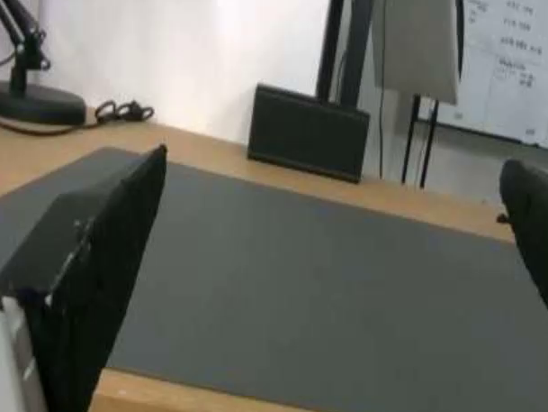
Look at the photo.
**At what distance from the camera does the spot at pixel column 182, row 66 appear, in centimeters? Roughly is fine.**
85 centimetres

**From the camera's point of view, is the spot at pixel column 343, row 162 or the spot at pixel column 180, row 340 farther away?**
the spot at pixel column 343, row 162

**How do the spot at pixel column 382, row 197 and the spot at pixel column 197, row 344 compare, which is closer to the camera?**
the spot at pixel column 197, row 344

